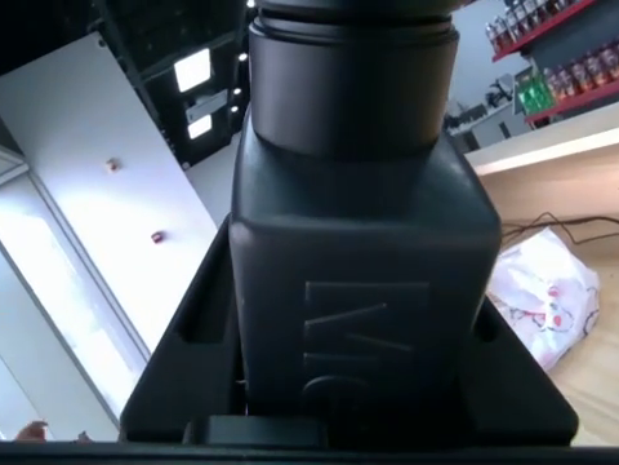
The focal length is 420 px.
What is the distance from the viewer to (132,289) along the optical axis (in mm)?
3084

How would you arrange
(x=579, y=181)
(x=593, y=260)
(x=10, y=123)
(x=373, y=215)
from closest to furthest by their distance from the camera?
(x=373, y=215)
(x=593, y=260)
(x=579, y=181)
(x=10, y=123)

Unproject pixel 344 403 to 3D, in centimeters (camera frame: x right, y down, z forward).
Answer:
(0.6, 3.0, 7.4)

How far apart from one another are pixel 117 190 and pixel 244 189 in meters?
3.382

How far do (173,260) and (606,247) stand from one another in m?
2.936

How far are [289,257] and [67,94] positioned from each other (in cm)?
368.5

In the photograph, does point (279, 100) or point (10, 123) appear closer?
point (279, 100)

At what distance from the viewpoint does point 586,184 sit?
77.8cm

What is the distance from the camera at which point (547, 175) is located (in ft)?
2.783

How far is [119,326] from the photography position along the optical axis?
3.045 m

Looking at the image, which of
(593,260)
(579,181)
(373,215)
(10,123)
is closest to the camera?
(373,215)

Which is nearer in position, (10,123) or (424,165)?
(424,165)

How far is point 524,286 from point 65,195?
319.8cm

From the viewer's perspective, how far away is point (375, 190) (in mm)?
61

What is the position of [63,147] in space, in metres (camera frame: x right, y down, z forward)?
(-1.809, -0.621, 3.052)

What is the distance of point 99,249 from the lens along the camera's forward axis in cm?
305.1

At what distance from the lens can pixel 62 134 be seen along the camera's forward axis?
3.059 m

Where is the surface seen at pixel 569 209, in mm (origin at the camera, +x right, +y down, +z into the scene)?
(508, -44, 845)

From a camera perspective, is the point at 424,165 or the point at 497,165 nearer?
the point at 424,165

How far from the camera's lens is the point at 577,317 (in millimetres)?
510

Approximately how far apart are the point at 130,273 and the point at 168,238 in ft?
1.215

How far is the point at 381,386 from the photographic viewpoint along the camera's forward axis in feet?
0.235

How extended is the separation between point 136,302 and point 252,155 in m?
3.318
